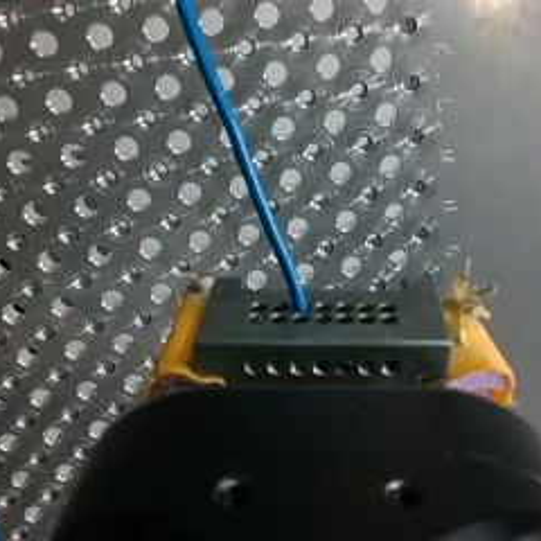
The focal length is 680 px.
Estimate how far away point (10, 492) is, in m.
0.311
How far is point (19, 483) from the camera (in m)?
0.311
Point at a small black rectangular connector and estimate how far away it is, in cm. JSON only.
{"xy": [370, 336], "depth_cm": 11.1}
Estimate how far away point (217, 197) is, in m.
0.298
